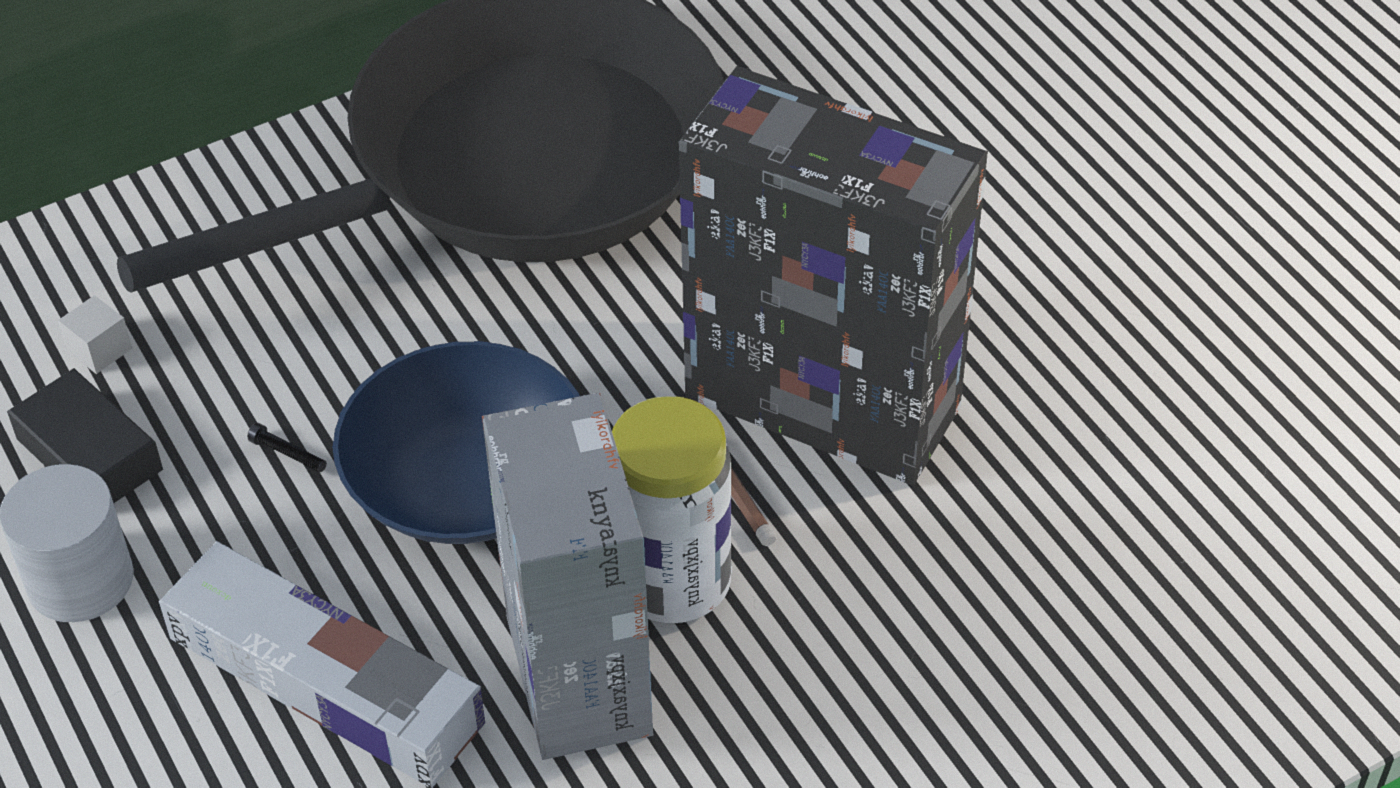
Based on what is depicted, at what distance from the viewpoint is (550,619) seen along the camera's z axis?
1182 mm

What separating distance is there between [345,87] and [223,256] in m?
0.498

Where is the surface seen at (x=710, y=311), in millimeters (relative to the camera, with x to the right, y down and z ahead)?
(6, -46, 1366)

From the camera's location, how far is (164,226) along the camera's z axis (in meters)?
1.534

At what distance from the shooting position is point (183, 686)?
4.287 feet

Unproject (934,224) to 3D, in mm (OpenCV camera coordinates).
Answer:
(119, -86, 1235)

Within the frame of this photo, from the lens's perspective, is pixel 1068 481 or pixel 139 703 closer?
pixel 139 703

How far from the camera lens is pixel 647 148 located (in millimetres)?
1569

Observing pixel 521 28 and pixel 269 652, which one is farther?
pixel 521 28

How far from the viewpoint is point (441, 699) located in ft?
4.120

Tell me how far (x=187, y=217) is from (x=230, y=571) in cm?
31.6

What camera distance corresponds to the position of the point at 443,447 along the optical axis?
1.408 m

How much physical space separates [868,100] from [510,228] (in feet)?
0.850

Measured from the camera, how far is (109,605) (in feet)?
4.386

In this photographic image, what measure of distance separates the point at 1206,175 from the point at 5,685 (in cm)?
79.6

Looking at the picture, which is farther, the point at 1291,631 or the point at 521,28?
the point at 521,28

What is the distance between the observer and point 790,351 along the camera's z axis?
1357mm
